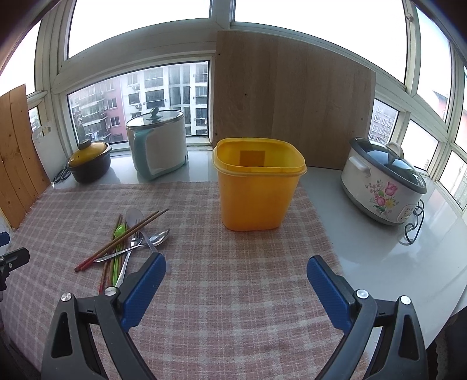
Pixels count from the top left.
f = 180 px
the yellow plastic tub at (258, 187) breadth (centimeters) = 12.3
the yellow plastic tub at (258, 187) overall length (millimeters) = 175
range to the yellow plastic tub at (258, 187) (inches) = 10.2
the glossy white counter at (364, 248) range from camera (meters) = 0.312
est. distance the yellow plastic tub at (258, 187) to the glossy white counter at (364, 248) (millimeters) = 287
